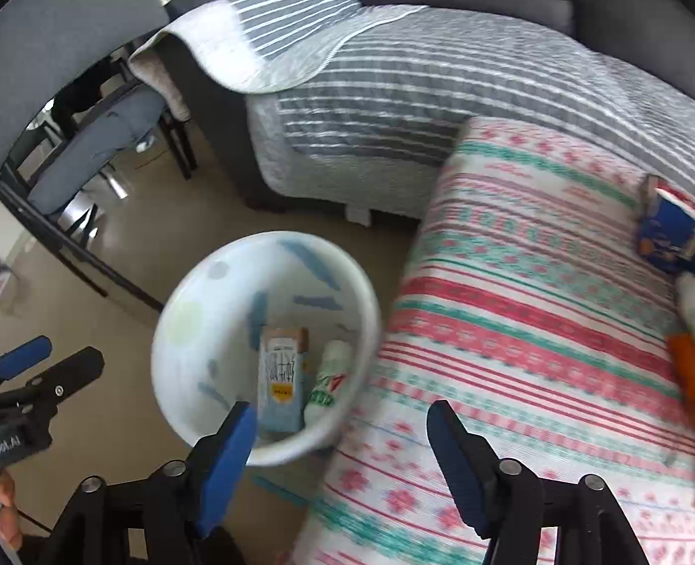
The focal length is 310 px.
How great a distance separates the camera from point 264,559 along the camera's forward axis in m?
0.340

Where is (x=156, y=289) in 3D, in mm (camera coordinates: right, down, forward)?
(-504, 3, 716)

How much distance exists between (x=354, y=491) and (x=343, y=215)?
531 millimetres

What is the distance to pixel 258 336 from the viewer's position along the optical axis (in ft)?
1.190

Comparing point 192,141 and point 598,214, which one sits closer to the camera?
point 598,214

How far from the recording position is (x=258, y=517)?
38.6 centimetres

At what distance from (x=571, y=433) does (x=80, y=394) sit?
1.009m

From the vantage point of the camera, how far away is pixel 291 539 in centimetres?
35.7

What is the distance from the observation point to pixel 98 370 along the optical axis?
0.130m

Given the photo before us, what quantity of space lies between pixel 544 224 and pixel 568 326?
0.275 feet

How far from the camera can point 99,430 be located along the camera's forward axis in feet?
1.712

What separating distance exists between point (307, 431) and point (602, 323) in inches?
8.07

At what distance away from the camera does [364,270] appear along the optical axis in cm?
60.5

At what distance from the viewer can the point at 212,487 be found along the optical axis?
0.062m

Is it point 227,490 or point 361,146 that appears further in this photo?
point 361,146

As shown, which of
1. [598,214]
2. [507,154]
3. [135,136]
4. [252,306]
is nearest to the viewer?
[598,214]

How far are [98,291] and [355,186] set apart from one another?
843 mm

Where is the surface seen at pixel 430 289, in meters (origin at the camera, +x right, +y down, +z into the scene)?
(0.052, 0.004, 0.193)

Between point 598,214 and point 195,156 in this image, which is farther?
point 195,156

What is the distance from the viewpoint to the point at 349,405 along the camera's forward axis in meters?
0.177

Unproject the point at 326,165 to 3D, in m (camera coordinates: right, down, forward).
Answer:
(-0.033, -0.186, 0.471)

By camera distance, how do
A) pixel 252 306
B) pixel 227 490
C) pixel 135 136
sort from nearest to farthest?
1. pixel 227 490
2. pixel 252 306
3. pixel 135 136

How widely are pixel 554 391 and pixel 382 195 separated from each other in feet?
1.324
